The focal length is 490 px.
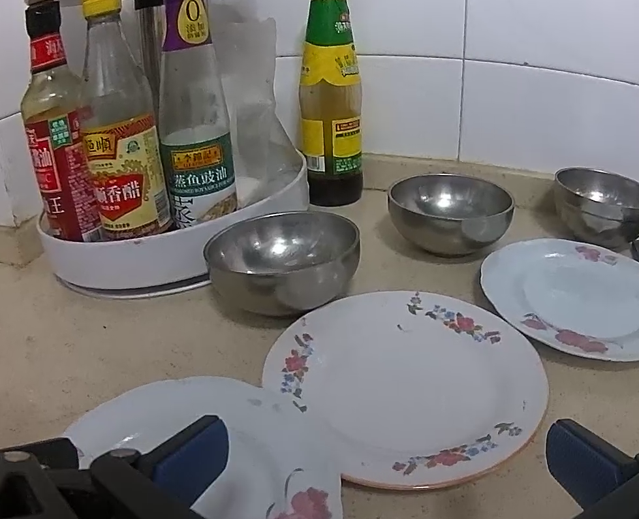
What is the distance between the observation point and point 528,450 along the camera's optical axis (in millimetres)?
230

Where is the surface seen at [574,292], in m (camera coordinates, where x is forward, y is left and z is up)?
(0.355, -0.206, -0.024)

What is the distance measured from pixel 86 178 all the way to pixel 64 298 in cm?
11.7

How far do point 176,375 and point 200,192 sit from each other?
6.21 inches

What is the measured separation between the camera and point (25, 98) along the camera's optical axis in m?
0.340

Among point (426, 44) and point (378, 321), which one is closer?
point (378, 321)

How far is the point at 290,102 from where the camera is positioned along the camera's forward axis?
591mm

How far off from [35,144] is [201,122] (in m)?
0.145

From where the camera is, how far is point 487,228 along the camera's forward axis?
0.391 m

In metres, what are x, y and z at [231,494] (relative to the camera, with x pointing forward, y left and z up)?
(0.218, 0.047, -0.114)

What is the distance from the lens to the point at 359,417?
26.2 cm

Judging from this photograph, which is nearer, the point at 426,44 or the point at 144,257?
the point at 144,257

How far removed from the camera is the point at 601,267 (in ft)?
1.248

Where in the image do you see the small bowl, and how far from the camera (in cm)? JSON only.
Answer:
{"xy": [604, 206], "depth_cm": 39.5}

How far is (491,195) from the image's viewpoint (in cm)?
44.1

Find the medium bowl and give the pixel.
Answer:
(451, 213)

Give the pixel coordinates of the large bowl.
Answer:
(282, 260)

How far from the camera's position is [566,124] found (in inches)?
18.91

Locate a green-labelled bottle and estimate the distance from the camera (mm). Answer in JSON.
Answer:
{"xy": [332, 91], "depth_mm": 485}

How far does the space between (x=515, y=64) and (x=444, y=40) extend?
0.273 feet
